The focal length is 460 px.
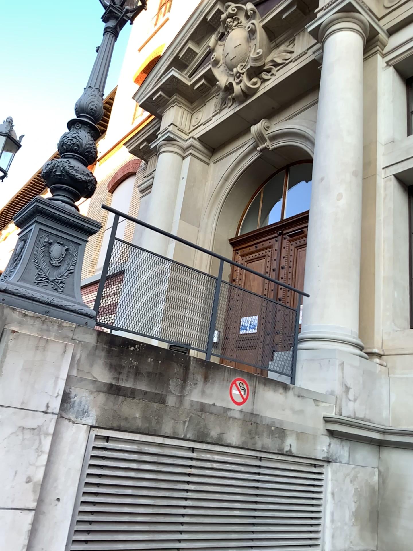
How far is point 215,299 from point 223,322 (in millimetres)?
220

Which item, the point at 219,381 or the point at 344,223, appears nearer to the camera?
the point at 219,381

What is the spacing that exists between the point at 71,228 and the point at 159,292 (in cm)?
92

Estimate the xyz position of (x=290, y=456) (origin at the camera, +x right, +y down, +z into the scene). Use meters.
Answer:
(0.68, 1.51, 3.70)

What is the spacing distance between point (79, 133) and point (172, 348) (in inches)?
65.6

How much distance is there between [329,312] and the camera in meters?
4.73

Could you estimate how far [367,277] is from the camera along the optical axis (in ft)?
16.2

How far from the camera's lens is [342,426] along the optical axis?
4.09 metres

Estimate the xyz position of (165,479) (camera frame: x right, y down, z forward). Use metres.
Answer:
(-0.26, 1.36, 2.95)

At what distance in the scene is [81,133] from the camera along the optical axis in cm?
328

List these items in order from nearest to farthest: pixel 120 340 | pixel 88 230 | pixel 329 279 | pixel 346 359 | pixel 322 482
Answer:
pixel 120 340 < pixel 88 230 < pixel 322 482 < pixel 346 359 < pixel 329 279

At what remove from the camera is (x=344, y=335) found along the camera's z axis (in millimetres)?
4598

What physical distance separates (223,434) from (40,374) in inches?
57.8

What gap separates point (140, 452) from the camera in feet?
9.42

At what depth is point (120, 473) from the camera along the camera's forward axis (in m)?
2.75

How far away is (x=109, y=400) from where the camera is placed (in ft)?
9.08

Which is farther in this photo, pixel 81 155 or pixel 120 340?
pixel 81 155

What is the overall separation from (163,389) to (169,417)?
0.63 feet

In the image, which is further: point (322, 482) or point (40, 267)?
point (322, 482)

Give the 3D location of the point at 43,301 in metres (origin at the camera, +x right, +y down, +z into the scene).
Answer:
(-0.96, 0.19, 2.70)

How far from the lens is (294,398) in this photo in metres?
3.80

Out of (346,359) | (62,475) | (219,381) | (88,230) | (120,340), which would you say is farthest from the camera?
(346,359)

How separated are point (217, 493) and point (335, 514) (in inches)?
53.1
